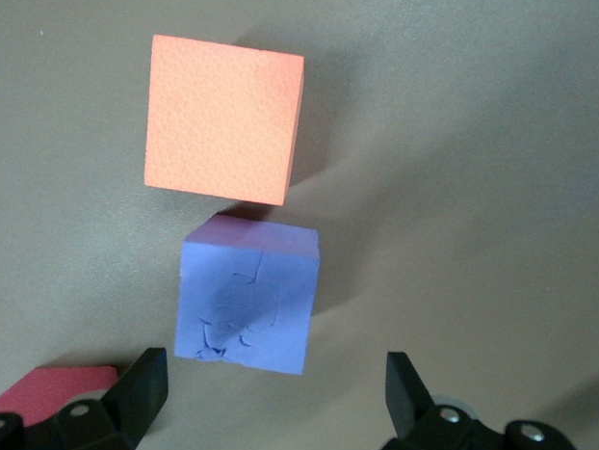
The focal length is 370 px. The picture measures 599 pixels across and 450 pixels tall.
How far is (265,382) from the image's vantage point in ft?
0.806

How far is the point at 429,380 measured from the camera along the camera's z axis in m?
0.241

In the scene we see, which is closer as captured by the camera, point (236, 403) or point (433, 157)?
point (433, 157)

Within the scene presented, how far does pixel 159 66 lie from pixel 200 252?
7.8cm

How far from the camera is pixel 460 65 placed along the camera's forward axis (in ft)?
0.656

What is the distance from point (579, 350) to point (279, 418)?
19.8 centimetres

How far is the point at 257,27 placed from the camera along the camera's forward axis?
0.200m

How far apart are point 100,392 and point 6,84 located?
18.3cm

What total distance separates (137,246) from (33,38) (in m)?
0.127

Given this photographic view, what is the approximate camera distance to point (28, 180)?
0.222m

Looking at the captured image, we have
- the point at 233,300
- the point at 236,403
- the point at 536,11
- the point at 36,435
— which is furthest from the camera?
the point at 236,403

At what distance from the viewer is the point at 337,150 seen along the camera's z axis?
0.212 meters

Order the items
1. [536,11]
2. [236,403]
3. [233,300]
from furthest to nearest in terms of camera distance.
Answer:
[236,403] → [536,11] → [233,300]

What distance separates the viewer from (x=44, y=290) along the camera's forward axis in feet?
0.779

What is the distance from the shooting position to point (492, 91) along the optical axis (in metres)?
0.202

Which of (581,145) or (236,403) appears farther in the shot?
(236,403)

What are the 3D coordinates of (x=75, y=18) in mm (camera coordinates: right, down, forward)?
(-121, -112, 202)

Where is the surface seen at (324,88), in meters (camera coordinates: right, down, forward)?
(0.013, -0.075, 0.205)

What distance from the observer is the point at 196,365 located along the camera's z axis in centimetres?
24.5

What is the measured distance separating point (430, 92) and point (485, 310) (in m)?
0.135

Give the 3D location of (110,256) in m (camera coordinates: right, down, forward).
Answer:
(-0.118, 0.020, 0.231)

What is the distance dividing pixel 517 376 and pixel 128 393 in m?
0.234

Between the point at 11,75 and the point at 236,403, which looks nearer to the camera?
the point at 11,75
